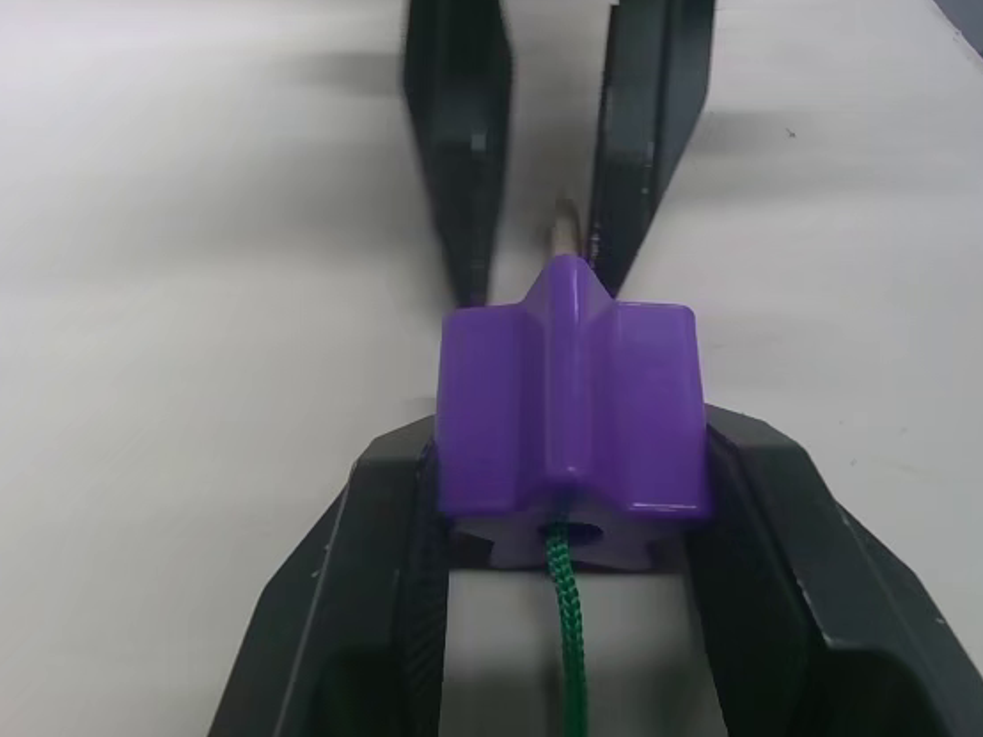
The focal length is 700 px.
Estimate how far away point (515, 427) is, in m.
0.08
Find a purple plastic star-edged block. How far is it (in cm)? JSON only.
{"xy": [572, 395], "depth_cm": 7.7}
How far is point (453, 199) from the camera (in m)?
0.11
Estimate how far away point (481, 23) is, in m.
0.12
